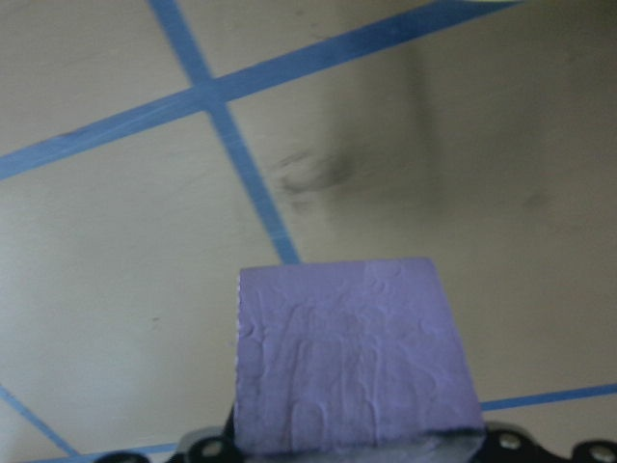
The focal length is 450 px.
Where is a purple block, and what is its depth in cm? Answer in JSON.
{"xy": [352, 357], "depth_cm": 11.5}
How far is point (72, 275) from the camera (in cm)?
24.5
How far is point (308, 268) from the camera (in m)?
0.13
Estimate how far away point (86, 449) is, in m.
0.36
